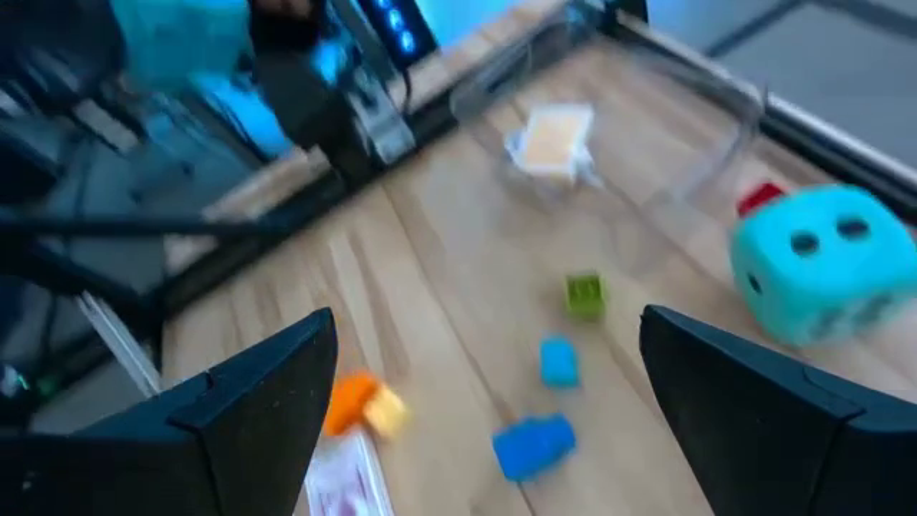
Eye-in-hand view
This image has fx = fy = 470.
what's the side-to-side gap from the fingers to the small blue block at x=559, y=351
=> 7.2 cm to the right
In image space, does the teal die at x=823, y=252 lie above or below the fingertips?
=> Above
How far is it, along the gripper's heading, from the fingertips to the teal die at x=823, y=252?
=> About 17.6 cm
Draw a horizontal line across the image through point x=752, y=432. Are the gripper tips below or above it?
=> Above
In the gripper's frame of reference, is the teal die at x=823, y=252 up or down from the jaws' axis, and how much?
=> 4.4 cm down
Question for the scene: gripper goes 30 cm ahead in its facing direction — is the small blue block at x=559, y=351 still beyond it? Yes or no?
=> No
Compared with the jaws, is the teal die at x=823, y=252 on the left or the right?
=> Right
